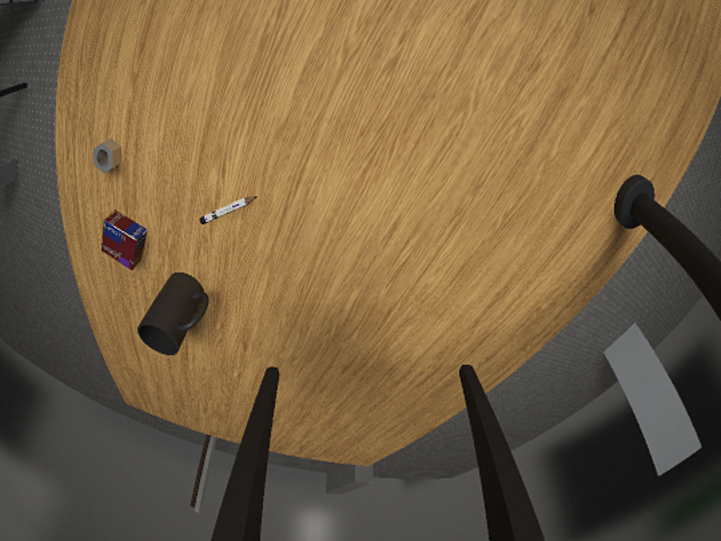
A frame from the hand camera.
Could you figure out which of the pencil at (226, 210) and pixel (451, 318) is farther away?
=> pixel (451, 318)
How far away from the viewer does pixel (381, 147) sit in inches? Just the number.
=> 12
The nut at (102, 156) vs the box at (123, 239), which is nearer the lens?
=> nut
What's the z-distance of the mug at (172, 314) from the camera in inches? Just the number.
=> 14
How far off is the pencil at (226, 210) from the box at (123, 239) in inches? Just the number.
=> 7
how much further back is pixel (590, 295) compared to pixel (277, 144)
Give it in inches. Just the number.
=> 6
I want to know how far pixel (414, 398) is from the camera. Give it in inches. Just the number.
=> 25
